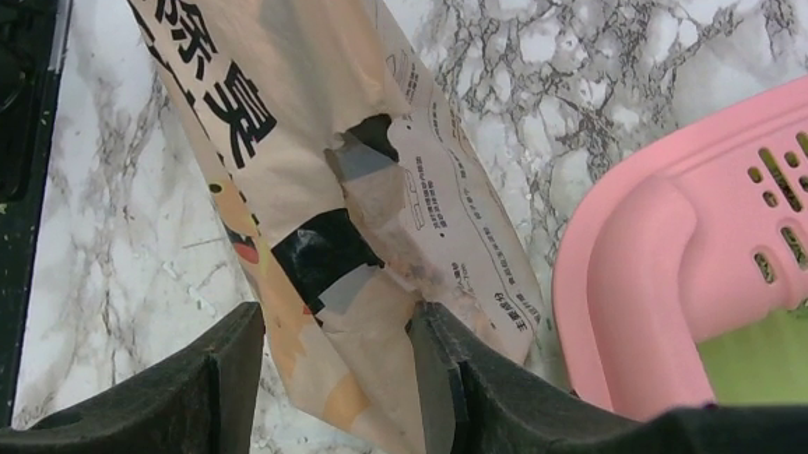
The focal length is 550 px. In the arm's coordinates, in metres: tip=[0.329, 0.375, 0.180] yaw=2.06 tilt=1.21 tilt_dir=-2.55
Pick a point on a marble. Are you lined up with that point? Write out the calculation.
Marble: at (582, 31)
Going straight down, the gripper lands at: (338, 311)
Error right in the picture ≈ 0.105 m
Error up in the picture ≈ 0.191 m
Picture right, in the arm's axes = (cos(yaw), sin(yaw)) = (cos(2.06), sin(2.06)) = (-0.470, 0.883)
Picture up, in the arm's axes = (-sin(yaw), cos(yaw)) = (-0.883, -0.470)
Move = error right × picture right + error up × picture up = 0.105 × (-0.470, 0.883) + 0.191 × (-0.883, -0.470) = (-0.218, 0.003) m
New position = tip + move = (0.329, 0.375) + (-0.218, 0.003) = (0.111, 0.378) m
Distance to move = √((-0.218)² + 0.003²) = 0.218 m
Lined up (within 0.02 m)? 0.218 ≥ 0.02, so no
